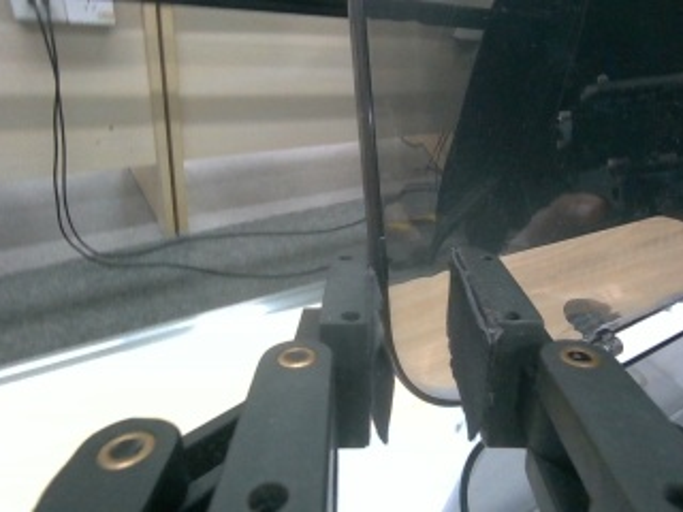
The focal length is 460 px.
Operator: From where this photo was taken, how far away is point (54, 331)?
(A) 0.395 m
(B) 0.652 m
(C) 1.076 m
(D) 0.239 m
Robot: C
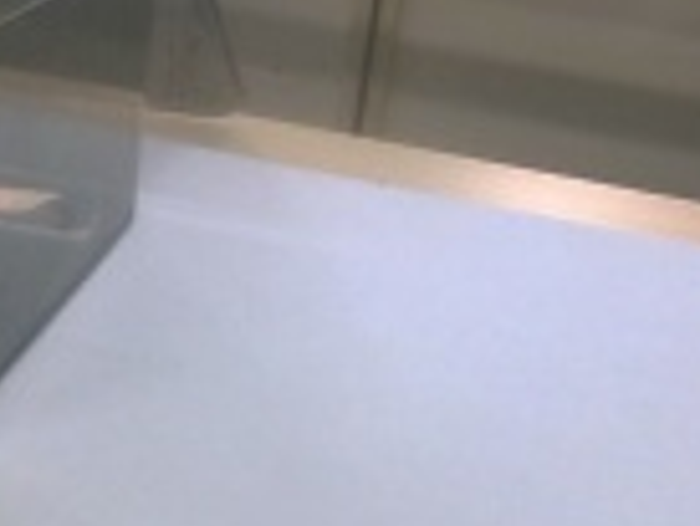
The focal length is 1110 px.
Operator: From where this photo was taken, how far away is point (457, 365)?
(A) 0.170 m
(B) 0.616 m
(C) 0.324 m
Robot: C
